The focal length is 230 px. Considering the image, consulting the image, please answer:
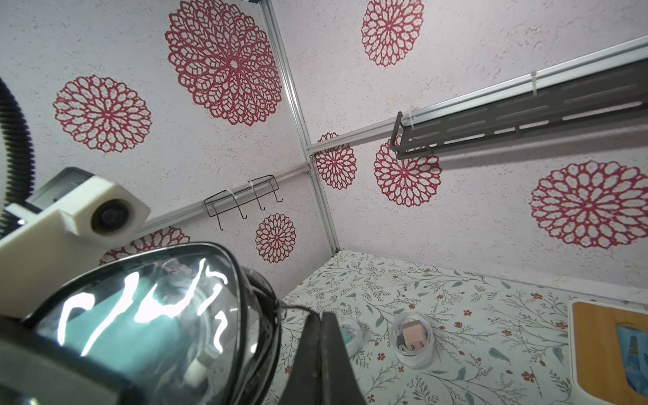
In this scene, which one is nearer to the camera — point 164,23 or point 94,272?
point 94,272

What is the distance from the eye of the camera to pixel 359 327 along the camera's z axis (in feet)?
1.704

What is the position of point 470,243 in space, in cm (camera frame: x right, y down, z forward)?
(41.3, 11.5, 62.4)

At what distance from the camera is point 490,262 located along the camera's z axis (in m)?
0.604

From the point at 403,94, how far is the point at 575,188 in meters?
0.409

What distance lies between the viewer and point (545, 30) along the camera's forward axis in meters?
0.411

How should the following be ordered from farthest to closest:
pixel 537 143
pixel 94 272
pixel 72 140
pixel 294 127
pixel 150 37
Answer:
pixel 294 127 → pixel 150 37 → pixel 72 140 → pixel 537 143 → pixel 94 272

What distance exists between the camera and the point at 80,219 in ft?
0.379

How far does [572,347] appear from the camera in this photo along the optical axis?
1.089 feet

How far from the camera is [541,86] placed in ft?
1.359

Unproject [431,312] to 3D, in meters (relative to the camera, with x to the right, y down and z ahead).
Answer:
(0.262, 0.251, 0.536)

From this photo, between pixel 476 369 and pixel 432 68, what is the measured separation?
1.934ft

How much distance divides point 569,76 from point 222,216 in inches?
33.47

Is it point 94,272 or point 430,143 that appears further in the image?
point 430,143

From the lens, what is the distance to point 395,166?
0.705 meters

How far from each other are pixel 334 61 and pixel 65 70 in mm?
667

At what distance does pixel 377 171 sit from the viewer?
75.2 centimetres

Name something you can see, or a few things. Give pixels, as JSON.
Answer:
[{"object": "thin black cord", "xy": [292, 306]}]
